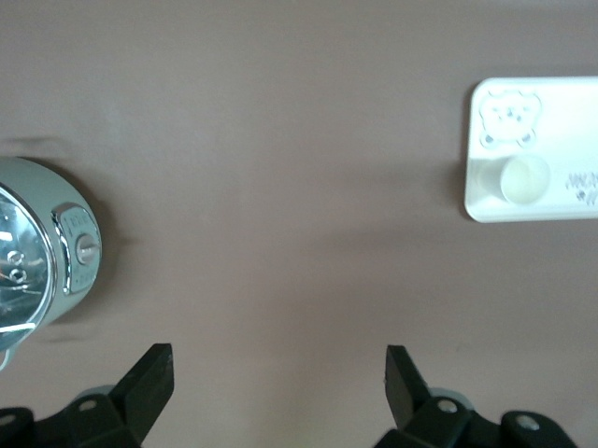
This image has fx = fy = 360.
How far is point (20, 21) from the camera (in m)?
0.493
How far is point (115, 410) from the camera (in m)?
0.109
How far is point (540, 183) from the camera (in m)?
0.520
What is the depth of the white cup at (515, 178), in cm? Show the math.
Real span ≈ 6.8 cm
Endpoints: (515, 156), (515, 203)
Span in the image = 203 - 156 = 47 px
Distance from the camera = focal length × real span / span in the image = 360 × 6.8 / 47 = 52.1 cm
